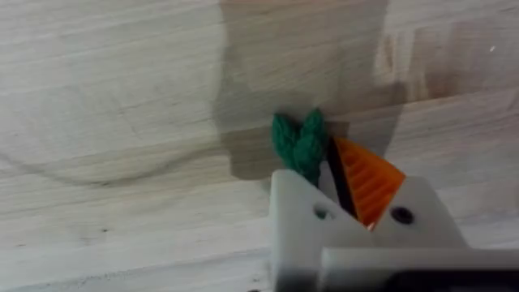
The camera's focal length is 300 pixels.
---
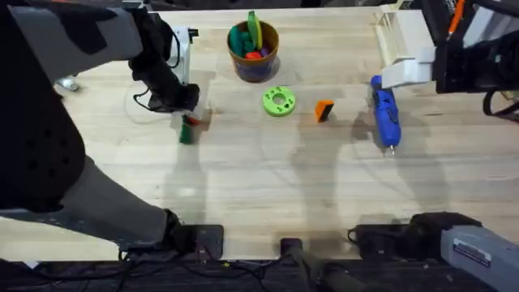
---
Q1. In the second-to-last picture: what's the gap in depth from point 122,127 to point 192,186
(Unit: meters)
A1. 0.026

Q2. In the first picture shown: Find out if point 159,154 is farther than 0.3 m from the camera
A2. No

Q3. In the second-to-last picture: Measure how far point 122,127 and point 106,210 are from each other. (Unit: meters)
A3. 0.065

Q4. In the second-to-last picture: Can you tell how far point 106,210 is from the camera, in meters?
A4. 0.196

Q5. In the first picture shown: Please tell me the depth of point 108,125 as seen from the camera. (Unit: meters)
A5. 0.164

